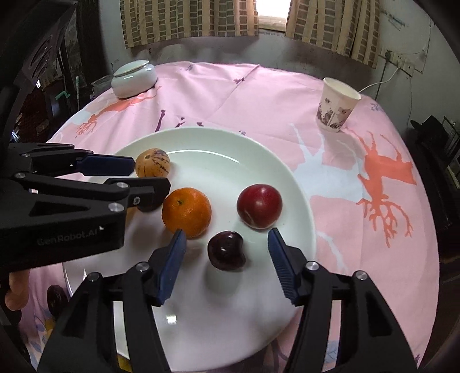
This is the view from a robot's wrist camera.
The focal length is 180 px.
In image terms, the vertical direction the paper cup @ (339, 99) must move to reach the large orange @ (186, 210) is down.
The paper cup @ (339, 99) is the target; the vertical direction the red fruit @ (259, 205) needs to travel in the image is up.
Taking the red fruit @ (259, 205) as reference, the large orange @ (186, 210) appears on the left side in the photo.
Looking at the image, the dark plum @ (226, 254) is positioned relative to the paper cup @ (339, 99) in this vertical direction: down.
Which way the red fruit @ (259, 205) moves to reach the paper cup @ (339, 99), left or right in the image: right.
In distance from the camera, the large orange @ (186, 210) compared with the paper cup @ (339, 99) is closer.
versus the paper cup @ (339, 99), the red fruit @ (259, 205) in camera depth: closer
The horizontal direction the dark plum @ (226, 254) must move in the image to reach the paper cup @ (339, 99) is right.
